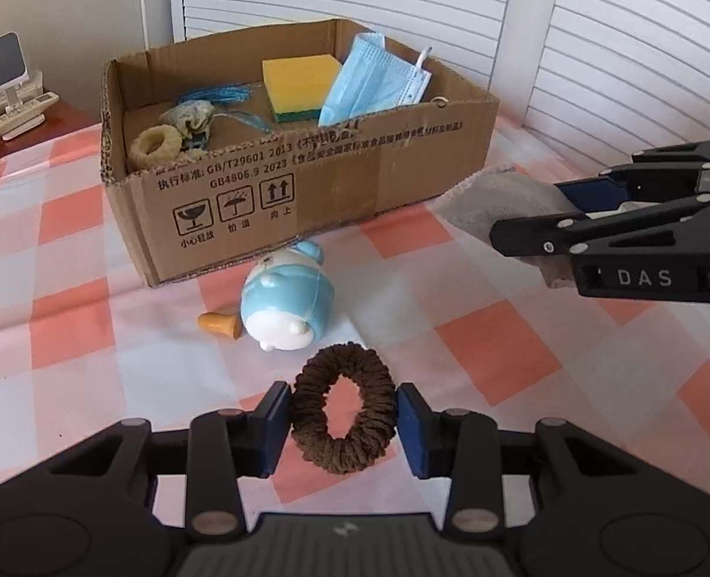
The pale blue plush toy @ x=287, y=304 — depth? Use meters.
Around 0.192m.
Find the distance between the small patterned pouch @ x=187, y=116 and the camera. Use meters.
It's about 0.302m away.
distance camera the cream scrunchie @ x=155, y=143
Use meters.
That's 0.290m.
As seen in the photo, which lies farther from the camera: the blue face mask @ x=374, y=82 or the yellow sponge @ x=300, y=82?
The yellow sponge is the more distant one.
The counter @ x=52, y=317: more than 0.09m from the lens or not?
Yep
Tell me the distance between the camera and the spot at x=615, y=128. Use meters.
Approximately 0.383m.
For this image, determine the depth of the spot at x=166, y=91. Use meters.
Estimated at 0.372m.
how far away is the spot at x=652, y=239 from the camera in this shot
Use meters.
About 0.124m.
